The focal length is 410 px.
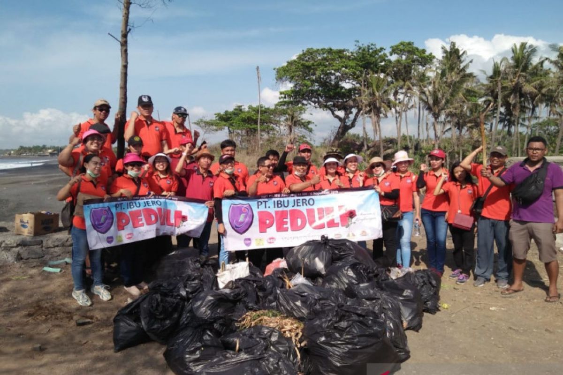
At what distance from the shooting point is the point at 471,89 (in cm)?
3625

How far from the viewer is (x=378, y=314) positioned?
3.70 m

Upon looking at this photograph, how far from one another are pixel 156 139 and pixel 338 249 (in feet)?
10.4

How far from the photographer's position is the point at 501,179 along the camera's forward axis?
5195 mm

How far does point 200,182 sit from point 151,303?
2.13m

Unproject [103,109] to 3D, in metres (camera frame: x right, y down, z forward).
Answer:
(-2.45, -1.08, 5.61)

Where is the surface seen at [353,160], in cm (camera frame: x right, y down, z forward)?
(104, -39, 593)

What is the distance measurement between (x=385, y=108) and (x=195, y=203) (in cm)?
2956

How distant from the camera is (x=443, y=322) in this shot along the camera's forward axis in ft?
14.8

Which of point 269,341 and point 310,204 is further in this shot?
point 310,204

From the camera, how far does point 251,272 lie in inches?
190

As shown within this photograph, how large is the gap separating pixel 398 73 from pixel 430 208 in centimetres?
3210

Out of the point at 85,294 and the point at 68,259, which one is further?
the point at 68,259

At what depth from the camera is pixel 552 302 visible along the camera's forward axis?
16.5ft

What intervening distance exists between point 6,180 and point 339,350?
2639 centimetres

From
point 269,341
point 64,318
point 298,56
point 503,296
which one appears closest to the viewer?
point 269,341

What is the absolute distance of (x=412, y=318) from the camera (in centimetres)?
424

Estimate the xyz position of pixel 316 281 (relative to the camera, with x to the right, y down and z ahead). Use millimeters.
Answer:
(402, 1082, 4684)

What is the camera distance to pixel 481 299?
5.19 meters

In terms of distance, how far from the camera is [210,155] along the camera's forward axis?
217 inches

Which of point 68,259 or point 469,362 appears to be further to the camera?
point 68,259

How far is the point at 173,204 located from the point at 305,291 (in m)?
2.47

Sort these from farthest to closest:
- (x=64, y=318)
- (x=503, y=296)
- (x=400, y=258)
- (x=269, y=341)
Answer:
(x=400, y=258)
(x=503, y=296)
(x=64, y=318)
(x=269, y=341)
